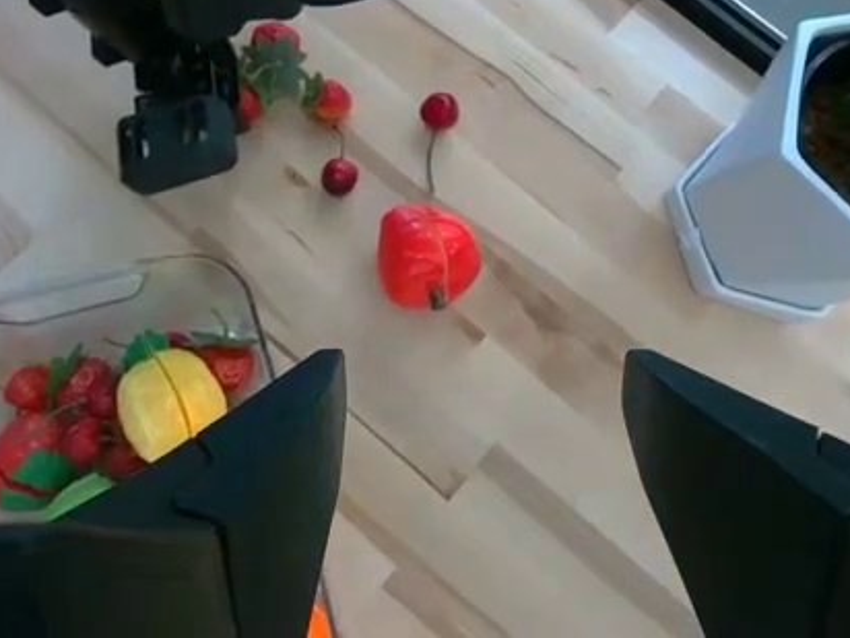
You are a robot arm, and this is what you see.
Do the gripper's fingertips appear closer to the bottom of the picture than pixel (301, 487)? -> No.
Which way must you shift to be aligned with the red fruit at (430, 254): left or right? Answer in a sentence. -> Relative to the gripper, the red fruit at (430, 254) is on the left.
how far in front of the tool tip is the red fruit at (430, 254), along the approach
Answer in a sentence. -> The gripper's remaining advance to be level with the red fruit at (430, 254) is 25.0cm.
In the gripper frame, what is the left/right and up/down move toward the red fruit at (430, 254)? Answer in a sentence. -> The alignment correction needed for the red fruit at (430, 254) in the gripper's frame is 1.6cm left and 7.0cm down.
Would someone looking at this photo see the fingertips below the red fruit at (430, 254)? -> Yes.
